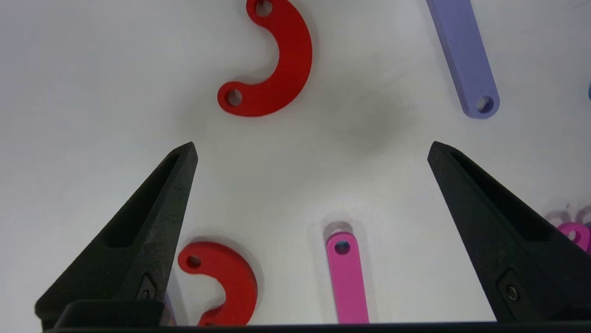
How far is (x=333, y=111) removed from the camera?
0.581 feet

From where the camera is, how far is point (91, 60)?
0.172 m

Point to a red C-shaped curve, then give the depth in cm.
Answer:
(294, 60), 16.4 cm

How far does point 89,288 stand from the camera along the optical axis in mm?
64

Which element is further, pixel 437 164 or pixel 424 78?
pixel 424 78

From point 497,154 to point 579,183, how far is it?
5.8 centimetres

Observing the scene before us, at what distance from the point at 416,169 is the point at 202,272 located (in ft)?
0.490

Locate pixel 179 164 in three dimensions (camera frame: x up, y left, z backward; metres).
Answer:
(0.000, 0.040, -0.106)

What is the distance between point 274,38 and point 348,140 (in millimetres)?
72

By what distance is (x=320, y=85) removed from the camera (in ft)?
0.572

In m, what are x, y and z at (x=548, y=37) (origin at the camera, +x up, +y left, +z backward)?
(0.072, -0.146, -0.169)

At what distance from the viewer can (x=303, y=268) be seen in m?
0.198

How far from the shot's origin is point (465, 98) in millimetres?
169

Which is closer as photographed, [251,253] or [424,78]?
[424,78]

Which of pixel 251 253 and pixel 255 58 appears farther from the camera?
pixel 251 253

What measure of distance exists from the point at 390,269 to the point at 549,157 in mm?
121

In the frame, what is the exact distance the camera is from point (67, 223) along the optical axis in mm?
192

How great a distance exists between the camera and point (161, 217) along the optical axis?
87 millimetres
